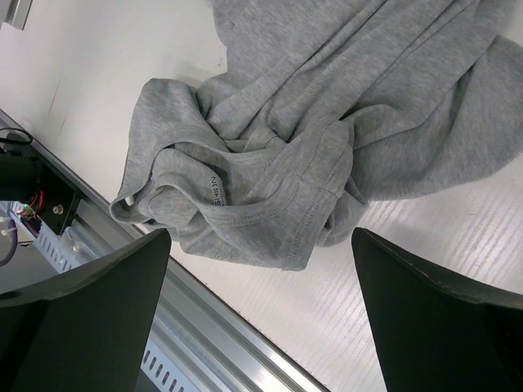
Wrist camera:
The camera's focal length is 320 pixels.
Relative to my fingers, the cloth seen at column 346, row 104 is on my right.
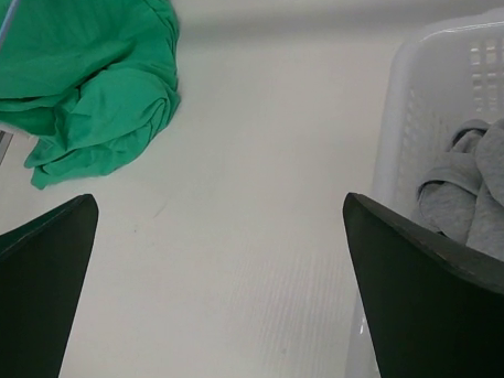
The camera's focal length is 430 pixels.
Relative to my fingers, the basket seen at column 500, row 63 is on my right.
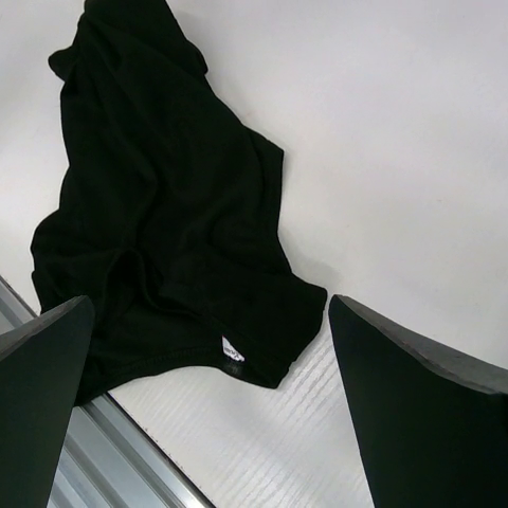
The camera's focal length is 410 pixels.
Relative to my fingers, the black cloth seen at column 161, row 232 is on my left.
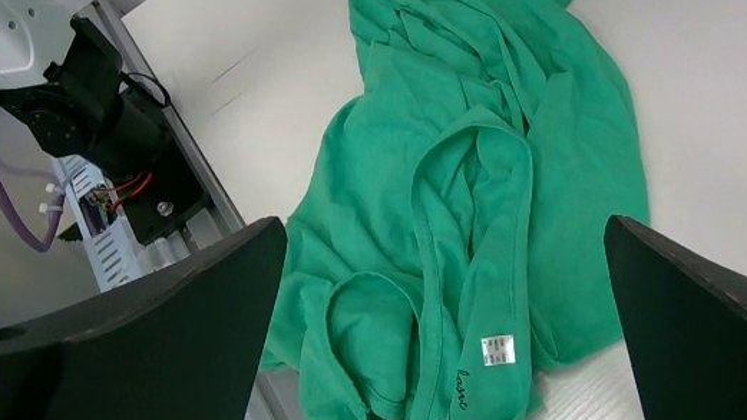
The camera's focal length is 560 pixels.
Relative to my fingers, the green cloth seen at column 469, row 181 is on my right.
